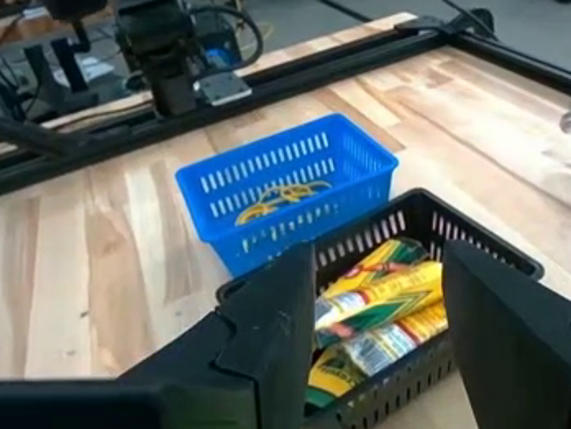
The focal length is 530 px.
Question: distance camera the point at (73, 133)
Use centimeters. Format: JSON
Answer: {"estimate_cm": 63.5}

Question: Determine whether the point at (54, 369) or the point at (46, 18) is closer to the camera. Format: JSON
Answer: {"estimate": "point at (54, 369)"}

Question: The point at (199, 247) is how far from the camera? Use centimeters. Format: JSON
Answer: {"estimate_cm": 45.8}

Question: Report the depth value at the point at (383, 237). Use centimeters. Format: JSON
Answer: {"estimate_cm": 35.7}

